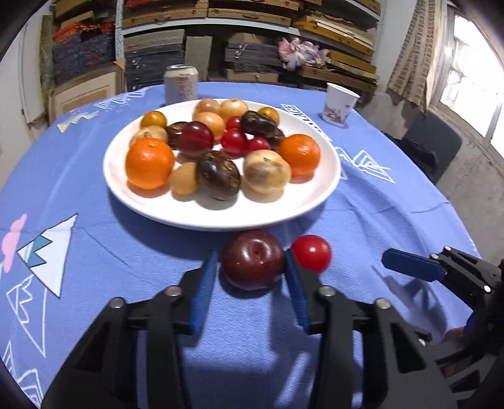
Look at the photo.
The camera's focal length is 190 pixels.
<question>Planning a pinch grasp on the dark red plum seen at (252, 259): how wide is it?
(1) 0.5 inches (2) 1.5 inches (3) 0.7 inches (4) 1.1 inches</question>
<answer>(2) 1.5 inches</answer>
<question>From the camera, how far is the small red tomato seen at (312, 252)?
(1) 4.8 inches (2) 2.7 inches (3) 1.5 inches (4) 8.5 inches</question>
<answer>(1) 4.8 inches</answer>
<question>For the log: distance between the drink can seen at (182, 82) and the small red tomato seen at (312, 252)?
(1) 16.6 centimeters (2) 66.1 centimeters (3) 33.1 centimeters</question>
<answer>(3) 33.1 centimeters</answer>
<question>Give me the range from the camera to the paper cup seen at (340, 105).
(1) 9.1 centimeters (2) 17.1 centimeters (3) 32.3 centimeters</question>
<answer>(3) 32.3 centimeters</answer>
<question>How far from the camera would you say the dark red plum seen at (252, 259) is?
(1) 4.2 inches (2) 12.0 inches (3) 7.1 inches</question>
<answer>(1) 4.2 inches</answer>
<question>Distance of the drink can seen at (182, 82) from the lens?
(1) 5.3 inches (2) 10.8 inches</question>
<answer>(2) 10.8 inches</answer>
